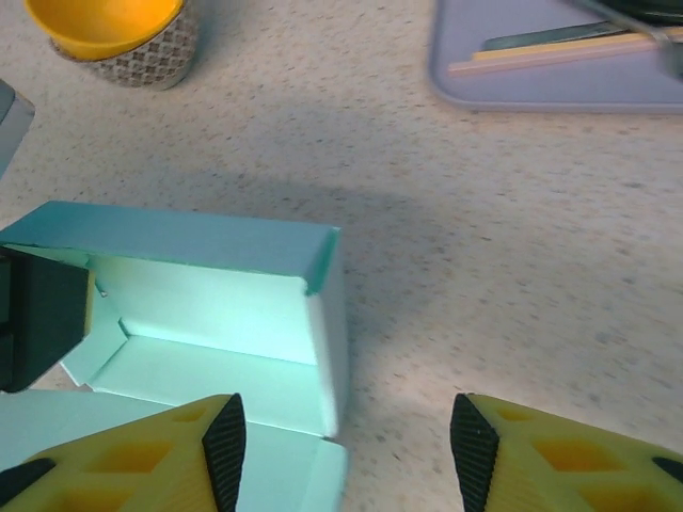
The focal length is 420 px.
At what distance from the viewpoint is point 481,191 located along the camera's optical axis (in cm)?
26.4

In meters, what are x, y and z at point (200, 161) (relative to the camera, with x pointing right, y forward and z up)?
(-0.110, 0.321, 0.076)

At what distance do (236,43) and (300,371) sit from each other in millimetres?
291

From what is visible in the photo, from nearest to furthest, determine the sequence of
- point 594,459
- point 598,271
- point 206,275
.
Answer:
point 594,459, point 206,275, point 598,271

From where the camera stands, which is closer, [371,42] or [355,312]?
[355,312]

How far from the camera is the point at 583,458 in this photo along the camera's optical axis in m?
0.068

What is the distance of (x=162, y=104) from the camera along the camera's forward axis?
354 millimetres

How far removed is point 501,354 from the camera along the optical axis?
22.6 centimetres

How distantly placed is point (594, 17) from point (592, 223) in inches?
6.30

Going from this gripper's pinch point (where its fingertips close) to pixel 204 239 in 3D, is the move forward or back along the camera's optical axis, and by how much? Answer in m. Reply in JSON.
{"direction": "forward", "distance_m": 0.081}

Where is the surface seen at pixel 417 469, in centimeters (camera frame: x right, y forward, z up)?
(3.8, 21.4, -10.8)

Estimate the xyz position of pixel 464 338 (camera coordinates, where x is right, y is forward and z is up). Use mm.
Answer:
(68, 233, -44)

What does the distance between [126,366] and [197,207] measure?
11.9cm

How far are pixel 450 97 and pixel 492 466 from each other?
26.1 cm

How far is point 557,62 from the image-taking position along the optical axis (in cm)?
28.4

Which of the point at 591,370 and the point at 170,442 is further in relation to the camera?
the point at 591,370

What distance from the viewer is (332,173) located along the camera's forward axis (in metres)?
0.292

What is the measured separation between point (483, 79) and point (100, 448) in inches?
12.09

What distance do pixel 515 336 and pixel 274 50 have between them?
293mm

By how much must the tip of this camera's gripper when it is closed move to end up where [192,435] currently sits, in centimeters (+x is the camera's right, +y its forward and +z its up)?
(-2.7, -2.3, 0.5)

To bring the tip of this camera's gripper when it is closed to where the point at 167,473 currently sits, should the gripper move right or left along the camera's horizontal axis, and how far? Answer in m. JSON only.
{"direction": "left", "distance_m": 0.027}

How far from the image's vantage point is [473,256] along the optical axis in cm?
25.0

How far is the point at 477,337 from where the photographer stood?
232 mm

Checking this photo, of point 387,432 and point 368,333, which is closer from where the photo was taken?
point 387,432

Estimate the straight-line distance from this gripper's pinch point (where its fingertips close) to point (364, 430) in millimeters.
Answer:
145

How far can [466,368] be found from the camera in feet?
0.745

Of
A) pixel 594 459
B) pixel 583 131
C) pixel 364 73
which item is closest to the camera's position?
pixel 594 459
